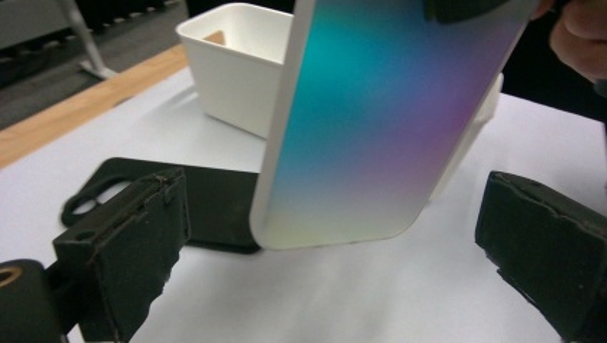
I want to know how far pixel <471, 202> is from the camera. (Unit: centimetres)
27.5 cm.

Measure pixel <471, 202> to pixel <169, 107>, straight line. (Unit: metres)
0.332 m.

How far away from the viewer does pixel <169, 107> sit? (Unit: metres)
0.358 m.

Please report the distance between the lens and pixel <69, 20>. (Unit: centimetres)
135.6 cm.

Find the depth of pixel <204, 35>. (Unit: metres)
0.316 m.

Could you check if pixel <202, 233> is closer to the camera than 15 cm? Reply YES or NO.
NO.

